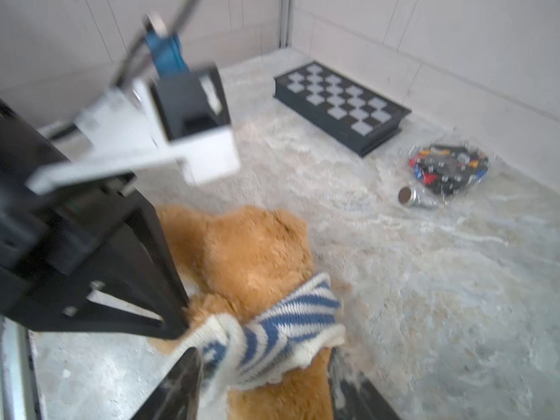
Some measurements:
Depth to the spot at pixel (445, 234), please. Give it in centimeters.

35.2 cm

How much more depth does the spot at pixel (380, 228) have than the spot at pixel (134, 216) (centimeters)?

21.1 cm

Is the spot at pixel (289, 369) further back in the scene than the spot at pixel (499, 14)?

nope

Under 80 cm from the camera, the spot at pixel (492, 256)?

yep

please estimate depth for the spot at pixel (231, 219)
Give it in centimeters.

19.2 cm

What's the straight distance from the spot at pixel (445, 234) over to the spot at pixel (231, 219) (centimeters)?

31.6 cm

